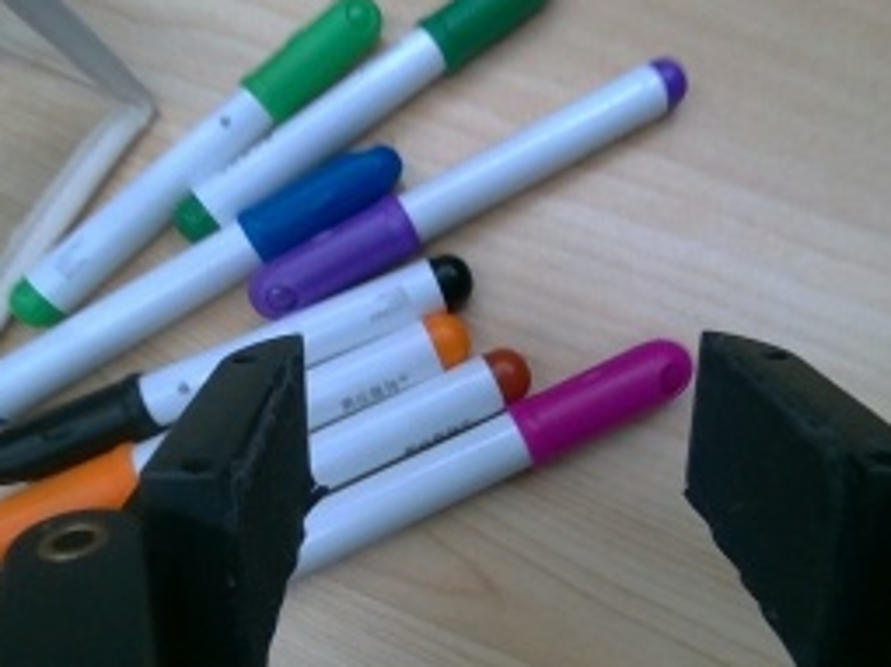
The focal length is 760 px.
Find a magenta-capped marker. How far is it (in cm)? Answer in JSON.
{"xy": [595, 396], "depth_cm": 18.5}
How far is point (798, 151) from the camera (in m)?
0.216
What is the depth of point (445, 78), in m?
0.230
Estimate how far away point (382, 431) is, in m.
0.188
